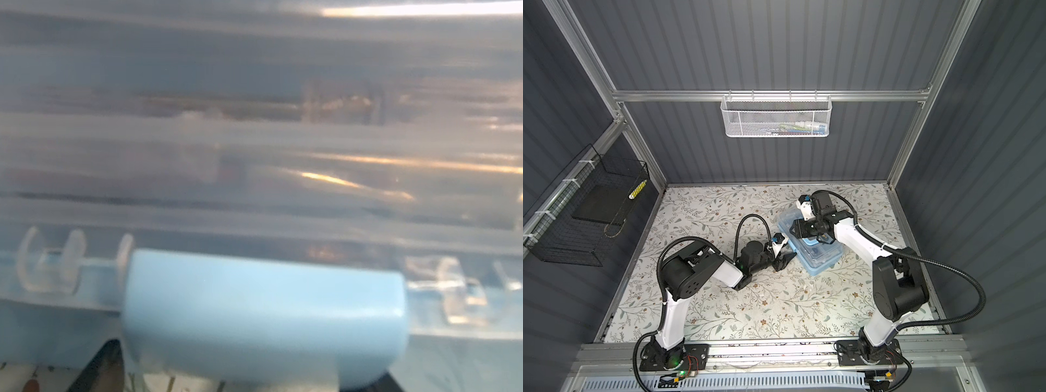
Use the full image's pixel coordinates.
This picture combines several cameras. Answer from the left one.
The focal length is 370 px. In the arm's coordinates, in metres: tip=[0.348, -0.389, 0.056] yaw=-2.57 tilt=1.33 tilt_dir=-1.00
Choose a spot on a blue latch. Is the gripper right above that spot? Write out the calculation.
Blue latch: pixel (264, 319)
Going straight down, the gripper lands at: (228, 361)
Gap right in the picture ≈ 0.006 m
Gap up in the picture ≈ -0.010 m (as if seen from straight overhead; perspective puts the point's pixel above the landing spot)
Picture right, in the arm's axes = (cos(yaw), sin(yaw)) = (cos(-2.57), sin(-2.57)) = (-0.841, -0.541)
Picture up, in the arm's axes = (-sin(yaw), cos(yaw)) = (0.541, -0.841)
Move = gap right · picture right + gap up · picture up = 0.006 · (-0.841, -0.541) + (-0.010) · (0.541, -0.841) = (-0.010, 0.005) m
Target = tip + move = (0.348, -0.389) + (-0.010, 0.005) = (0.338, -0.384) m
Length of the move = √((-0.010)² + 0.005²) = 0.011 m
Lined up (within 0.02 m)? 0.011 < 0.02, so yes
